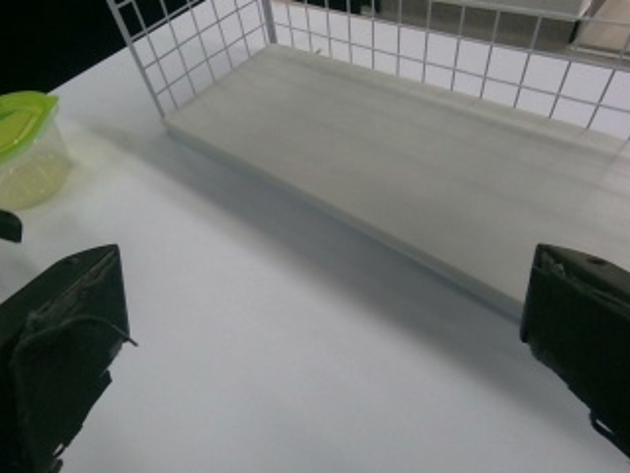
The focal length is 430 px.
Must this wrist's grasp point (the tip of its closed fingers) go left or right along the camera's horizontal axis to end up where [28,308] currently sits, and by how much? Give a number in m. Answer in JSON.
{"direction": "left", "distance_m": 0.045}

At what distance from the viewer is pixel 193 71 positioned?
45.1 cm

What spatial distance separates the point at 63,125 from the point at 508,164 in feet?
1.380

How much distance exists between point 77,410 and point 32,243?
1.032 ft

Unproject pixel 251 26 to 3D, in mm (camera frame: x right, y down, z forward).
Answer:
(-76, -248, 500)

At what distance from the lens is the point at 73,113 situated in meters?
0.443

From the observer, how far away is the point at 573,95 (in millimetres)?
352

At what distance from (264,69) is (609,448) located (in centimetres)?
37.9

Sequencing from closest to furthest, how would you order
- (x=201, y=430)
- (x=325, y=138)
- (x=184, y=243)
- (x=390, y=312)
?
(x=201, y=430) → (x=390, y=312) → (x=184, y=243) → (x=325, y=138)

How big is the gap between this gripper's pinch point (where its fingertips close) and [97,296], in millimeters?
55

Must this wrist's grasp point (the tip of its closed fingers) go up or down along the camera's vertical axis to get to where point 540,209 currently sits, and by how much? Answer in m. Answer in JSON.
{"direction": "up", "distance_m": 0.022}

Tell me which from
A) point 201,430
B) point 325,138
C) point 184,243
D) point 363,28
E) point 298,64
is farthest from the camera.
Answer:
point 363,28

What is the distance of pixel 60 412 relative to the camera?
0.213 feet

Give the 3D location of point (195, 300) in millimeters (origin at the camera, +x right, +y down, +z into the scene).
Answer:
(-78, 42, 274)

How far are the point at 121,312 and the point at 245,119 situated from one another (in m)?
0.304

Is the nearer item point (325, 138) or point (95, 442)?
point (95, 442)

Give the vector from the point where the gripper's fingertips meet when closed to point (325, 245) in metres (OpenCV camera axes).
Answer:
(0.005, -0.001, 0.175)

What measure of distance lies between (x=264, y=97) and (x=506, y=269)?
250mm

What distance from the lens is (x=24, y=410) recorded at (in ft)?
0.188

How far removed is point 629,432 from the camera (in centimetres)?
7.2

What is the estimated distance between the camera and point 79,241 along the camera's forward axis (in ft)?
1.050

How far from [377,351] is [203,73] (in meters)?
0.349

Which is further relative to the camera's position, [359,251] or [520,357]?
[359,251]

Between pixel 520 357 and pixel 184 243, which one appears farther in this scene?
pixel 184 243

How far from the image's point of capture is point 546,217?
261 millimetres

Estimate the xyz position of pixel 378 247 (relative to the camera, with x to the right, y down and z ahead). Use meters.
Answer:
(0.041, 0.007, 0.281)

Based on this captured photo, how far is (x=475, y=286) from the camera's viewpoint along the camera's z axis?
0.799 ft
